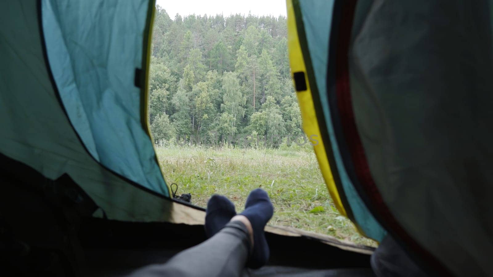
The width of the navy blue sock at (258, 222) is 7.3 cm.
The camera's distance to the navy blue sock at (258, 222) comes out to 103.2 cm.
